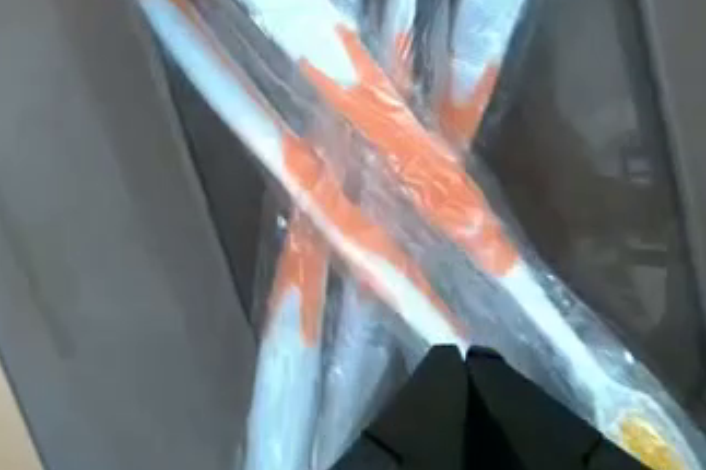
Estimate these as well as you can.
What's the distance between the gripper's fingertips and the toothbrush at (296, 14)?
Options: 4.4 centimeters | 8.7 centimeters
8.7 centimeters

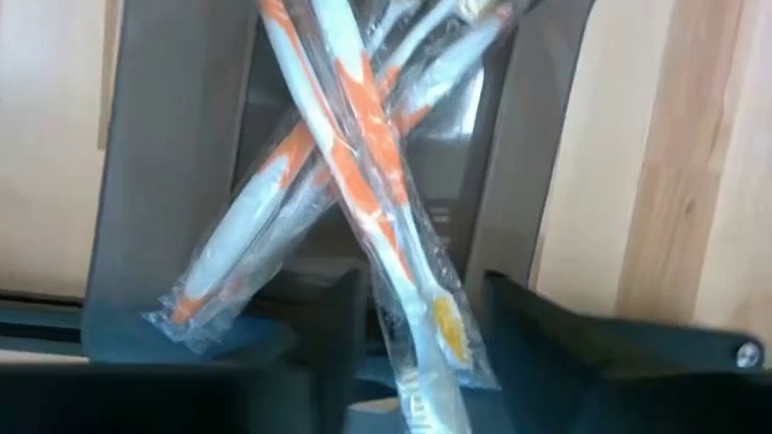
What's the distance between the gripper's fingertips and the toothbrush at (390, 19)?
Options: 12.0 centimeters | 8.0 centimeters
12.0 centimeters

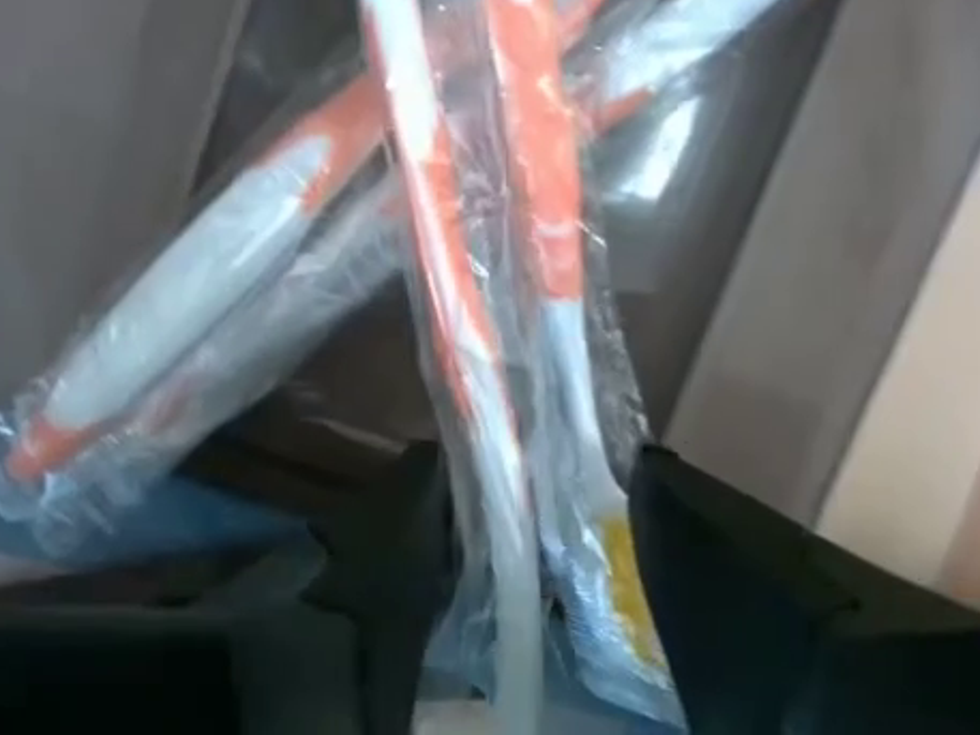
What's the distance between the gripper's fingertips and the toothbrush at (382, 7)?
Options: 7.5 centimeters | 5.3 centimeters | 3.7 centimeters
7.5 centimeters

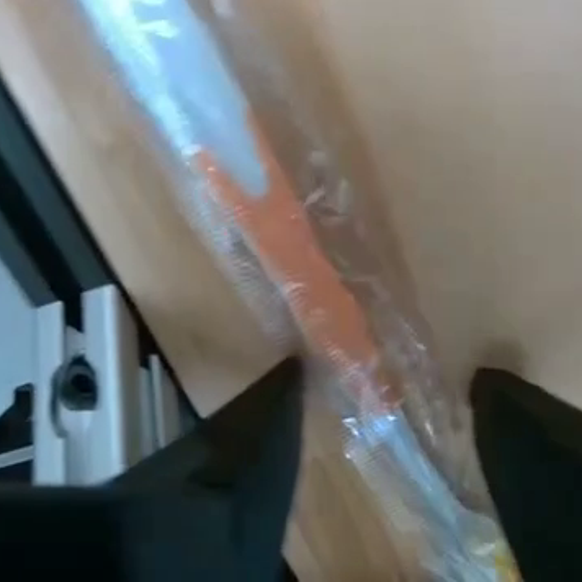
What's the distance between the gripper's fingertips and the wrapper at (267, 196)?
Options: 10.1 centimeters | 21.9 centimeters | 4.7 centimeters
4.7 centimeters

